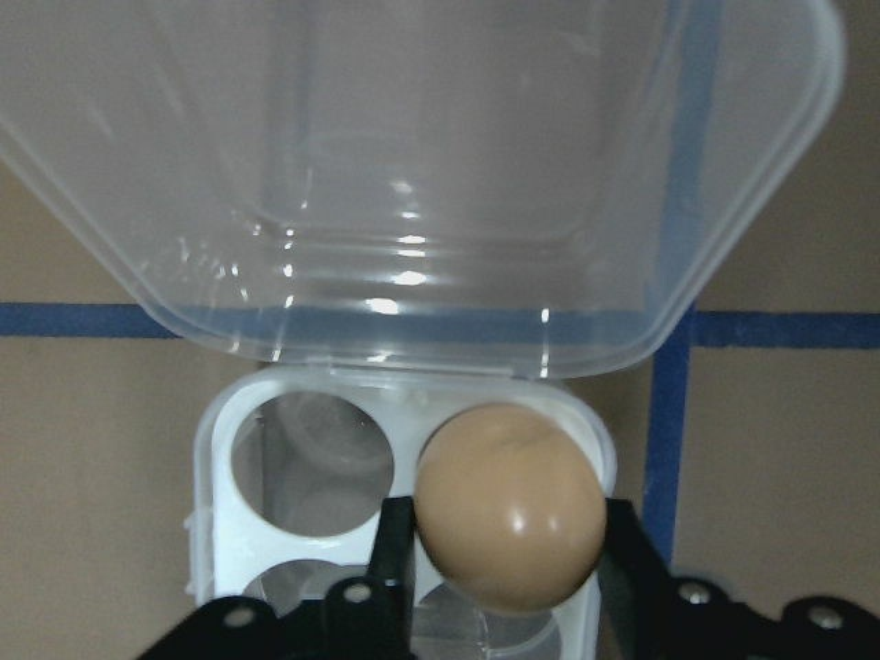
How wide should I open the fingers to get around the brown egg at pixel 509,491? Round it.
4 cm

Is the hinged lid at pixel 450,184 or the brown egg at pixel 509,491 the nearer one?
the brown egg

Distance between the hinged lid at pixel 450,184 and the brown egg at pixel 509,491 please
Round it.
8 cm

